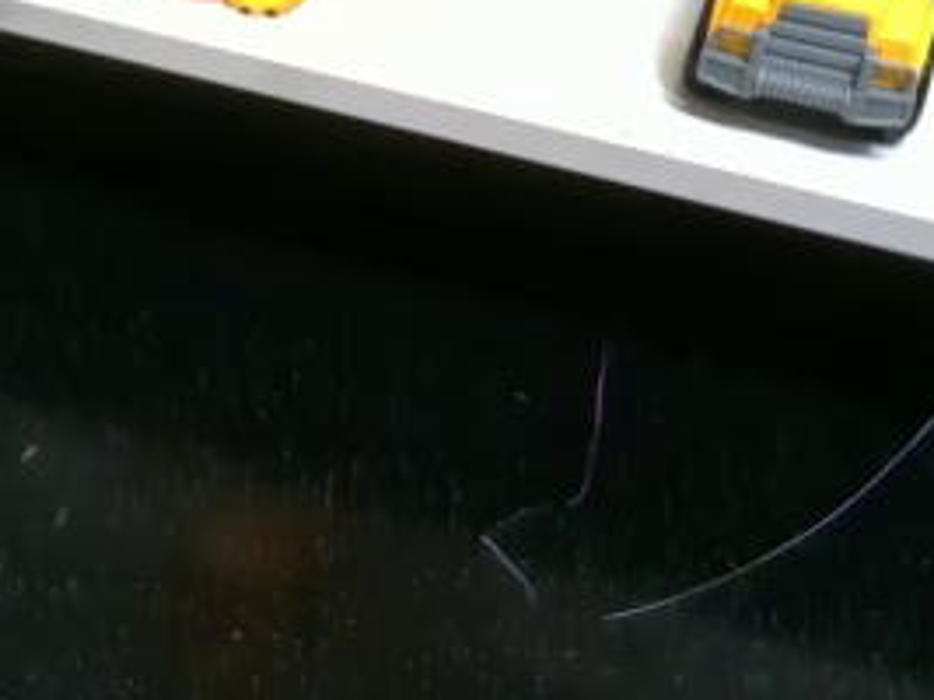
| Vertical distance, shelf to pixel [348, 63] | 0.0cm |
